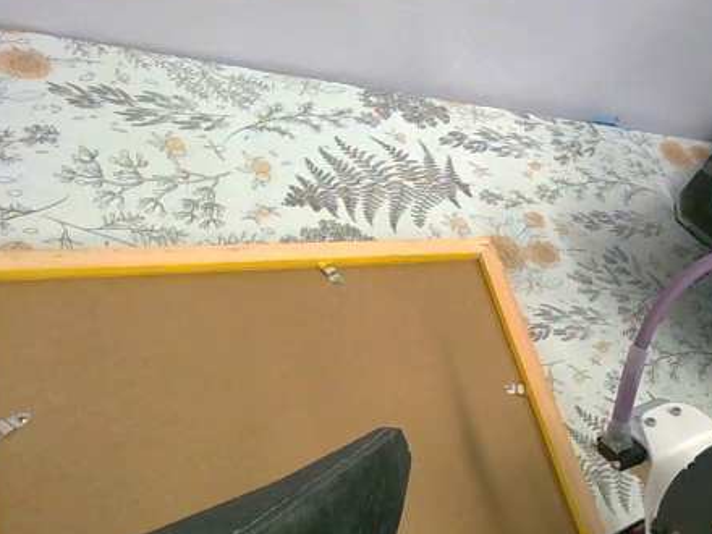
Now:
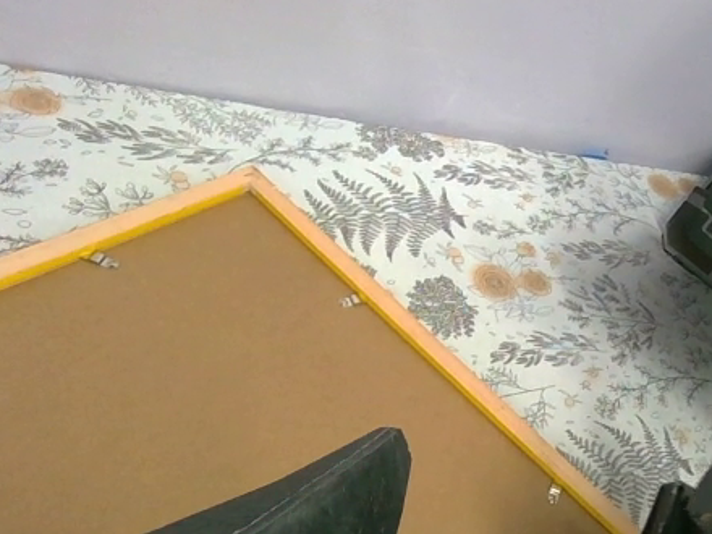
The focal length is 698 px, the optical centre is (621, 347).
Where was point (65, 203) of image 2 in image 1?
[56, 170]
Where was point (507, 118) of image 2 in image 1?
[514, 83]
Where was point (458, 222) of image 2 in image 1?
[464, 191]
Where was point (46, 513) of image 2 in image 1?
[42, 492]
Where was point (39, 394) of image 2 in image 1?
[33, 369]
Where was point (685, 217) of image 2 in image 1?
[699, 187]
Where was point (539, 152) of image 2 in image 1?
[548, 119]
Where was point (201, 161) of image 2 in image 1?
[198, 127]
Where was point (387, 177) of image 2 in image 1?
[390, 144]
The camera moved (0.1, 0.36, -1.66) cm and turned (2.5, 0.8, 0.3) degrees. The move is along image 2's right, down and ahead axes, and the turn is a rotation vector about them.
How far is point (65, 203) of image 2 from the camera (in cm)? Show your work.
In image 1: (56, 170)
Lens distortion: too large to triangulate
Depth ≈ 46.6 cm
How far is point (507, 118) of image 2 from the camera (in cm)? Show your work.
In image 1: (514, 83)
Lens distortion: small
With the camera's turn undone = (514, 83) rotated by (-2.5, -0.8, -0.3) degrees = (504, 117)
Shift in x = 504 - 507 = -3 px, too small to triangulate
Depth ≈ 70.2 cm
